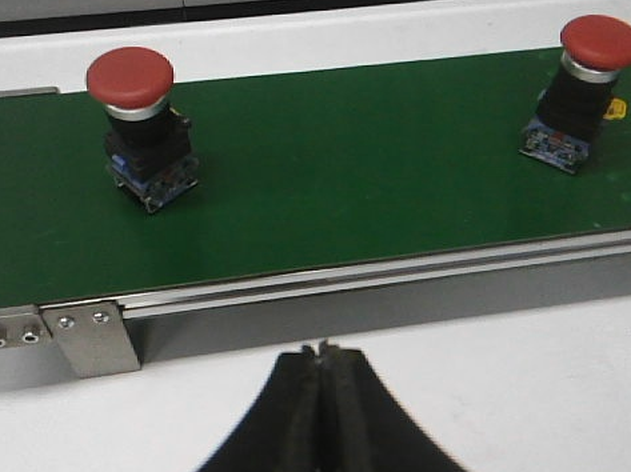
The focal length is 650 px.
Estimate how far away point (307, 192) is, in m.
0.35
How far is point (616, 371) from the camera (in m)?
0.37
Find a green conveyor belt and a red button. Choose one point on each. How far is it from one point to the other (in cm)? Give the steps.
Green conveyor belt: at (387, 160), depth: about 36.1 cm
Red button: at (132, 76), depth: about 28.3 cm
Gap across the image: about 12.1 cm
Depth gap = 36.1 - 28.3 = 7.8 cm
Straight-line distance = sqrt(gap across the image^2 + depth gap^2) = sqrt(12.1^2 + 7.8^2) = 14.4 cm
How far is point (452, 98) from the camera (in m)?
0.39
